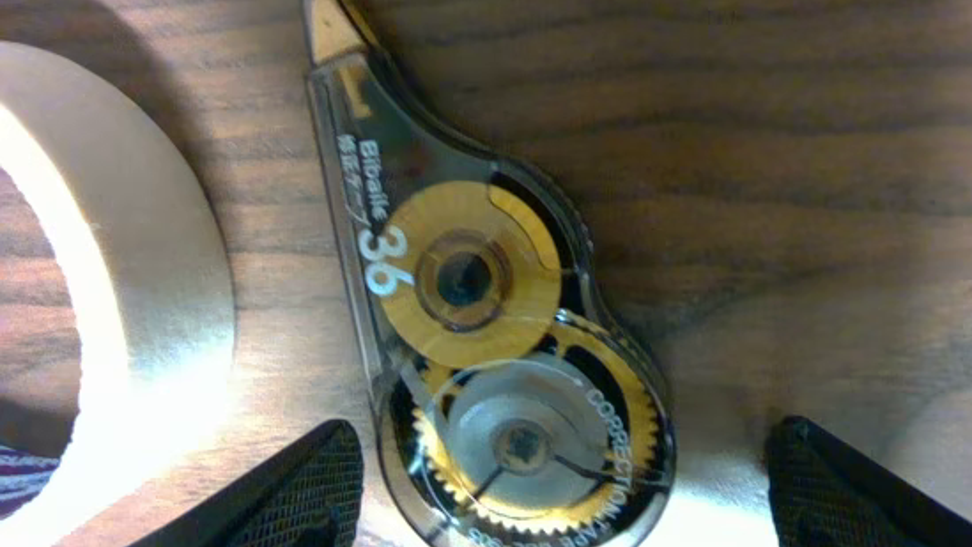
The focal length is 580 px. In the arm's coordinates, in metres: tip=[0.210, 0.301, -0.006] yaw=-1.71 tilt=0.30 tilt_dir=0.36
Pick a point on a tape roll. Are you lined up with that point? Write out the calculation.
Tape roll: at (96, 169)
Where the gripper would land: (560, 466)
Gap right in the picture ≈ -0.066 m
Gap up in the picture ≈ 0.048 m
Picture right, in the arm's axes = (cos(yaw), sin(yaw)) = (cos(-1.71), sin(-1.71)) = (-0.139, -0.990)
Picture up, in the arm's axes = (-sin(yaw), cos(yaw)) = (0.990, -0.139)
Move = gap right × picture right + gap up × picture up = -0.066 × (-0.139, -0.990) + 0.048 × (0.990, -0.139) = (0.057, 0.059) m
New position = tip + move = (0.210, 0.301) + (0.057, 0.059) = (0.267, 0.360) m
Length of the move = √(0.057² + 0.059²) = 0.082 m
Lined up (within 0.02 m)? 0.082 ≥ 0.02, so no
